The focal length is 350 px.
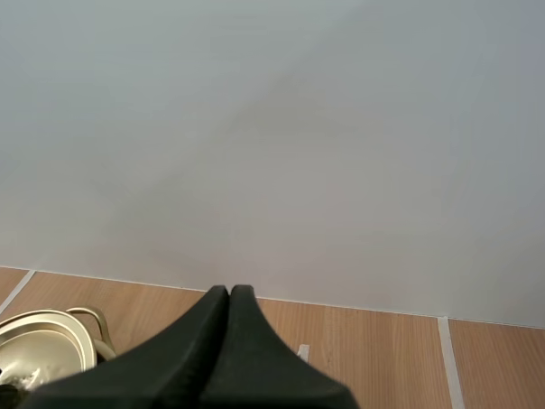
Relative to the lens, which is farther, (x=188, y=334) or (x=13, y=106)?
(x=13, y=106)

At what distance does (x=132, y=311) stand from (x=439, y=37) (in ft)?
1.561

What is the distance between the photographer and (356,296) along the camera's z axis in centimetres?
43.6

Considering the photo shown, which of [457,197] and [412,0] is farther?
[457,197]

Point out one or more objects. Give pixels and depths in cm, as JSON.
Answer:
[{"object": "lid", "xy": [33, 343], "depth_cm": 35.0}]

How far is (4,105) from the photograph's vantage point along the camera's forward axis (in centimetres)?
33.7

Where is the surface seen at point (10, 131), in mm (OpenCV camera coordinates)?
(-273, -76, 359)

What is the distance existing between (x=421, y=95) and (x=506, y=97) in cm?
5.7

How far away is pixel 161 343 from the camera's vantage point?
0.073m

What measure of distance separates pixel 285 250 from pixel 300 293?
0.086m

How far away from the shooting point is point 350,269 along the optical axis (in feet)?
1.324

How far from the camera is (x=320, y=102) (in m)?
0.276

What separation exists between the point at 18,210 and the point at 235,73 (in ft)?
1.219

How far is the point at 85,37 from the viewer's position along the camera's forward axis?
0.905 feet

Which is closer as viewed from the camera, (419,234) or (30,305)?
(419,234)

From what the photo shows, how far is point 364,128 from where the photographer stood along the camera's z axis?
0.284 meters

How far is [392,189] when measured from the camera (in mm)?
318

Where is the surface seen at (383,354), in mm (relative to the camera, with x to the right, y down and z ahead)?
(129, 174, 403)
